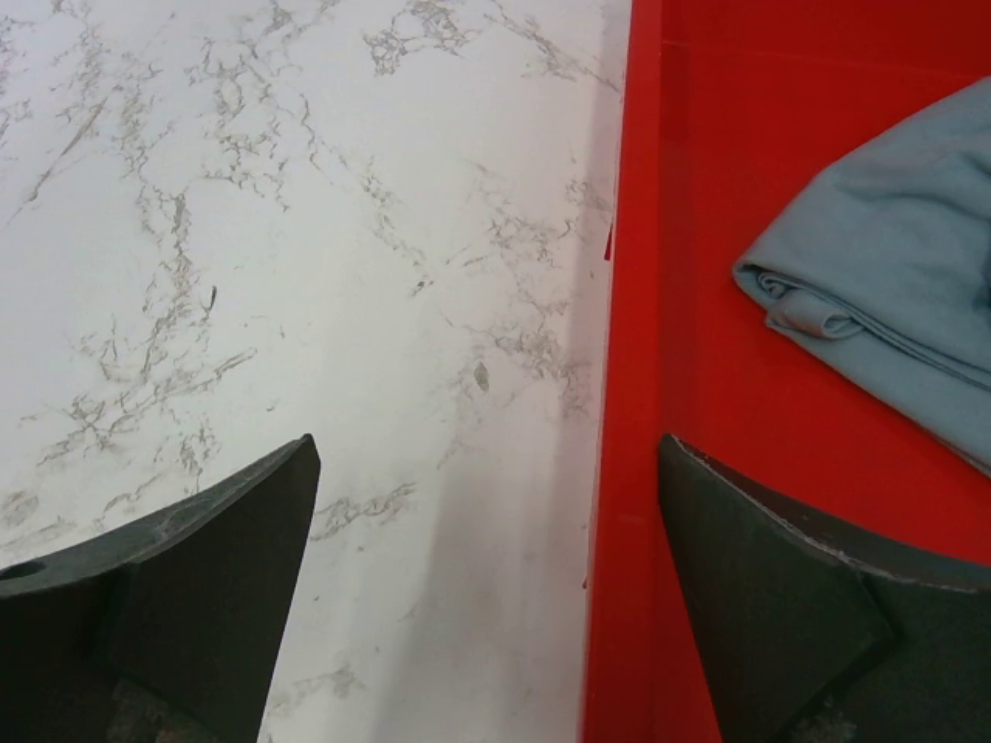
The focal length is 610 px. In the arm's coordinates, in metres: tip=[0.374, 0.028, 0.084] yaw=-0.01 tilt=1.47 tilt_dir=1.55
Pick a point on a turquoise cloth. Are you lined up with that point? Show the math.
Turquoise cloth: at (869, 271)
Spot straight below the gripper: (479, 554)
Error right in the image ≈ 0.162 m
Error up in the image ≈ 0.108 m
Image right, in the arm's axes = (cos(yaw), sin(yaw)) = (cos(-0.01), sin(-0.01)) = (1.000, -0.010)
Image up, in the arm's axes = (-sin(yaw), cos(yaw)) = (0.010, 1.000)
Move = error right × image right + error up × image up = 0.162 × (1.000, -0.010) + 0.108 × (0.010, 1.000) = (0.163, 0.106) m
Target = tip + move = (0.374, 0.028) + (0.163, 0.106) = (0.537, 0.134) m
Length of the move = √(0.163² + 0.106²) = 0.194 m
Lined up (within 0.02 m)? 0.194 ≥ 0.02, so no
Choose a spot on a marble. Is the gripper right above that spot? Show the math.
Marble: at (290, 217)
Spot straight below the gripper: (479, 554)
Error right in the image ≈ -0.093 m
Error up in the image ≈ 0.165 m
Image right, in the arm's axes = (cos(yaw), sin(yaw)) = (cos(-0.01), sin(-0.01)) = (1.000, -0.010)
Image up, in the arm's axes = (-sin(yaw), cos(yaw)) = (0.010, 1.000)
Move = error right × image right + error up × image up = -0.093 × (1.000, -0.010) + 0.165 × (0.010, 1.000) = (-0.091, 0.166) m
Target = tip + move = (0.374, 0.028) + (-0.091, 0.166) = (0.283, 0.194) m
Length of the move = √((-0.091)² + 0.166²) = 0.189 m
Lined up (within 0.02 m)? 0.189 ≥ 0.02, so no
